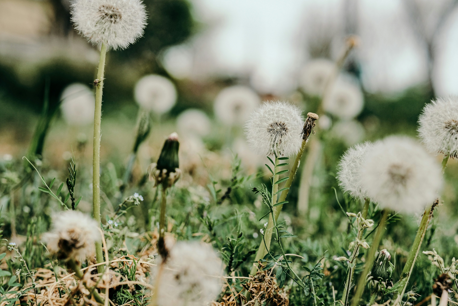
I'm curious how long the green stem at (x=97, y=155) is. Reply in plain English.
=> The longest side of the green stem at (x=97, y=155) is approximately 5.6 inches.
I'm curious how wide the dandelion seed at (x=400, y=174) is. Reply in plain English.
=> The dandelion seed at (x=400, y=174) is roughly 1.6 inches across.
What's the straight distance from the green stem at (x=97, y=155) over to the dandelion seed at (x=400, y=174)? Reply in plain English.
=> The distance of the green stem at (x=97, y=155) from the dandelion seed at (x=400, y=174) is about 7.0 inches.
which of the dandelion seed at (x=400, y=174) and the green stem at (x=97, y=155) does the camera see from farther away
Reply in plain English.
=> Of the dandelion seed at (x=400, y=174) and the green stem at (x=97, y=155), the more remote from the camera is the green stem.
